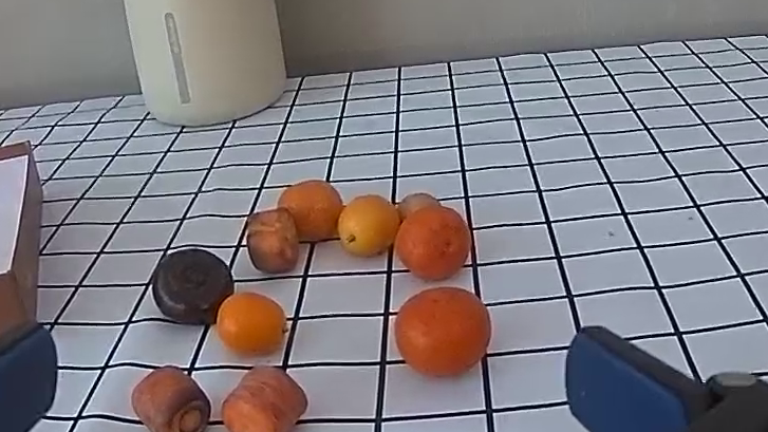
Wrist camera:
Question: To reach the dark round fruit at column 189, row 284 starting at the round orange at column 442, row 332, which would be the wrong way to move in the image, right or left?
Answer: right

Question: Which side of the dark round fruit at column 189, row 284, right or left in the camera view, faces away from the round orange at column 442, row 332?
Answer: left

